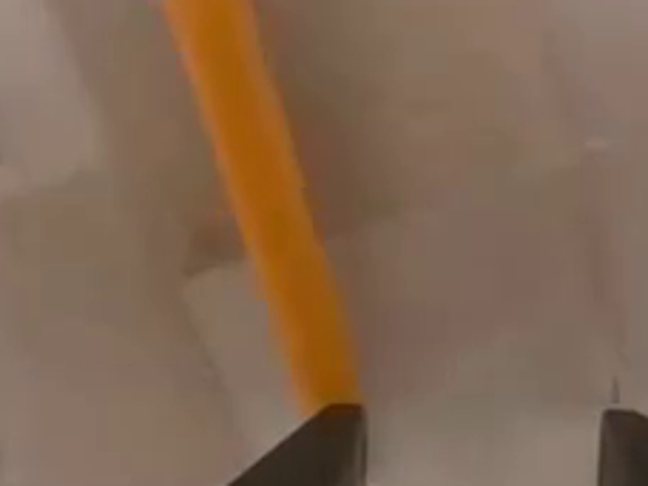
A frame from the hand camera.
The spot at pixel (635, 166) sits 9.6 centimeters from the camera.
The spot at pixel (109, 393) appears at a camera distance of 10.9 centimeters.
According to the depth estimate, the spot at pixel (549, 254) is 10.0 centimeters from the camera.
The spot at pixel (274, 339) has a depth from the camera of 10.6 centimeters.
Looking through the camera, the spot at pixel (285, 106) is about 9.6 centimeters away.
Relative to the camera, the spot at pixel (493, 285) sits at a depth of 10.2 centimeters.
